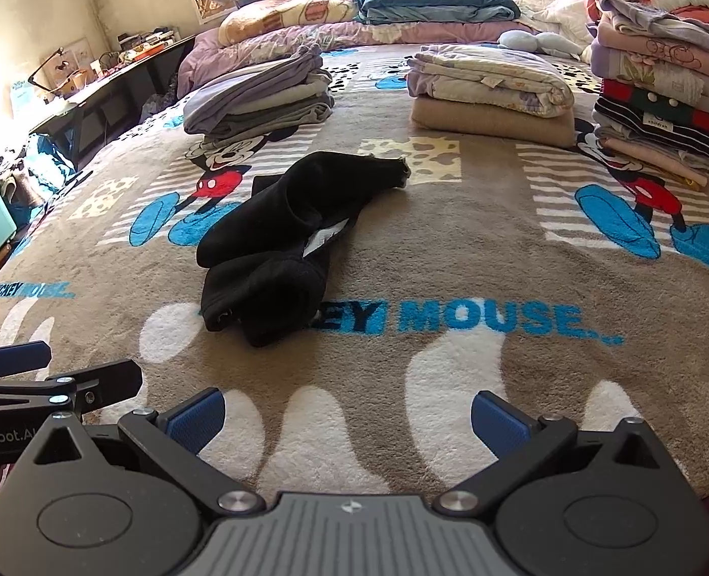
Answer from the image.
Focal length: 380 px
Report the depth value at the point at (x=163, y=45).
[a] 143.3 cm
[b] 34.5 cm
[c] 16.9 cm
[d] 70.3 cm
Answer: a
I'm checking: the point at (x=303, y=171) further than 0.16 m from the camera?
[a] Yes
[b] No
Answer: a
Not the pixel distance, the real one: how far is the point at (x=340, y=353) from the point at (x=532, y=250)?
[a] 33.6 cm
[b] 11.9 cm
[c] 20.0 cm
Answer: c
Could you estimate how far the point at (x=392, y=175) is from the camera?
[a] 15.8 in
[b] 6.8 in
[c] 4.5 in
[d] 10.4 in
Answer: a
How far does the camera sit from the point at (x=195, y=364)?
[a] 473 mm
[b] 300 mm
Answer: b
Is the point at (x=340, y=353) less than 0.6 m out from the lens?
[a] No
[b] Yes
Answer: b
